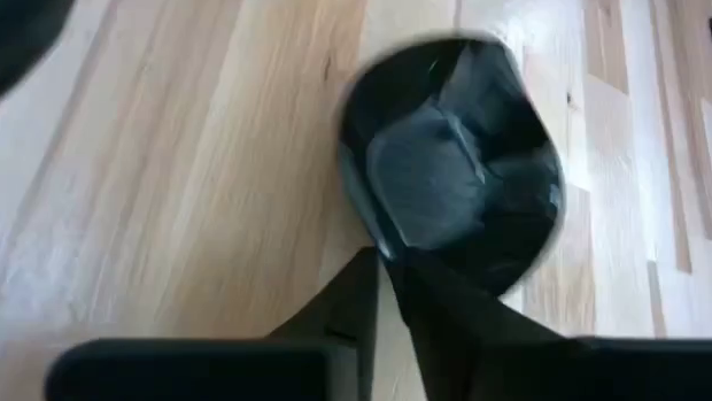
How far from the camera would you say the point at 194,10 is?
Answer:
11.7 centimeters
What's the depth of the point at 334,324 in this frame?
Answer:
6.3 centimeters
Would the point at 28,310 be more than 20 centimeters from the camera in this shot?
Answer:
no
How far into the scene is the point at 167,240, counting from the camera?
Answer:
10.0 centimeters
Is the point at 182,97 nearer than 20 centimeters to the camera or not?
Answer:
yes
